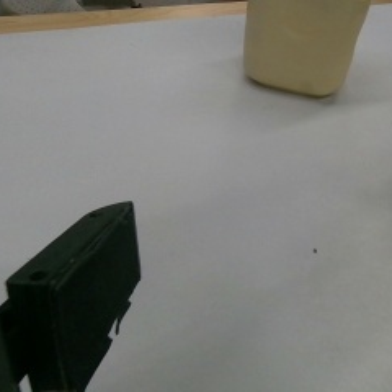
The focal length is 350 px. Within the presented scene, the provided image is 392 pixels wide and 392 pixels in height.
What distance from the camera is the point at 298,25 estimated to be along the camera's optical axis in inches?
8.97

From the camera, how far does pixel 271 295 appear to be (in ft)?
0.504

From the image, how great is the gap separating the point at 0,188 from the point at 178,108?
118 millimetres

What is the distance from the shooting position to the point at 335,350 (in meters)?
0.136

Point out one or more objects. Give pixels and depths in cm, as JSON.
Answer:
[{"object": "cup", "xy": [306, 41], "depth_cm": 23.3}]

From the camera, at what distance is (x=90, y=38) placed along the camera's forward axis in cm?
32.5

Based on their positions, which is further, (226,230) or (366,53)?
(366,53)

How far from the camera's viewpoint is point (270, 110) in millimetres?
255

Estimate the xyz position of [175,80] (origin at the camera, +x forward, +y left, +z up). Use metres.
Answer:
(0.279, 0.015, 0.089)

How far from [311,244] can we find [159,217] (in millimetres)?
78

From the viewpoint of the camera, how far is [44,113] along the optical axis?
0.246 m

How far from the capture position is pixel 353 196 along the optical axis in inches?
7.67

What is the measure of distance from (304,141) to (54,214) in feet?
0.510

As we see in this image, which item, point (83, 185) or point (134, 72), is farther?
point (134, 72)

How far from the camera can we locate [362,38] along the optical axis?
1.165ft

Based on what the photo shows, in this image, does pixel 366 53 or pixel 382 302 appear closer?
pixel 382 302

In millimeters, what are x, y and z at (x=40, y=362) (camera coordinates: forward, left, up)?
(66, 27, -29)

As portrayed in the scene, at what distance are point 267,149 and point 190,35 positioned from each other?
17.5 centimetres
